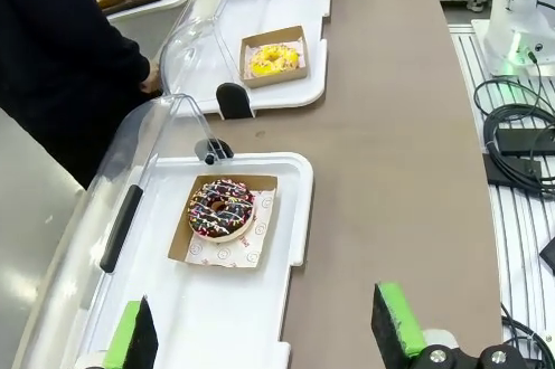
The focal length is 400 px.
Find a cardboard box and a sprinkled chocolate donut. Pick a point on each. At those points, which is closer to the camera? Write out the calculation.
Cardboard box: pixel (293, 34), depth ≈ 79.5 cm
Sprinkled chocolate donut: pixel (222, 207), depth ≈ 57.8 cm
Depths: 57.8 < 79.5
Closer to the camera: sprinkled chocolate donut
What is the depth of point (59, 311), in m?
0.351
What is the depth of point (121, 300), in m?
0.542
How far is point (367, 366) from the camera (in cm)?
41.4
